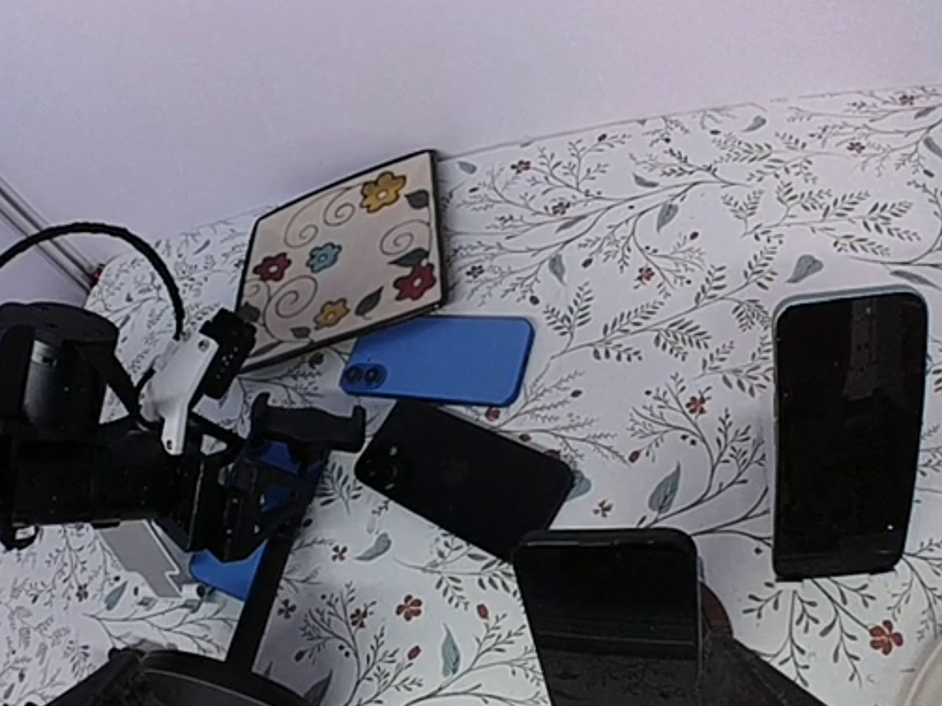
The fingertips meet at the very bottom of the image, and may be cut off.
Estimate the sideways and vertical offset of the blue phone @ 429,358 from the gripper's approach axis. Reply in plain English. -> The in-plane displacement from the gripper axis to the blue phone @ 429,358 amounts to 0.9 cm right and 10.8 cm down.
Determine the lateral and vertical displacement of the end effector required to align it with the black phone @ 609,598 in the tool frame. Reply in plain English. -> The alignment correction needed for the black phone @ 609,598 in the gripper frame is 7.2 cm right and 8.8 cm down.
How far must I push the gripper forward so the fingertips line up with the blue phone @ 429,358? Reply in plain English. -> Along the tool axis, the blue phone @ 429,358 sits beyond the tool tip by 36.6 cm.
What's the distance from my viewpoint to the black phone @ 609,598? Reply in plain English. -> The z-distance from the camera to the black phone @ 609,598 is 22.5 cm.
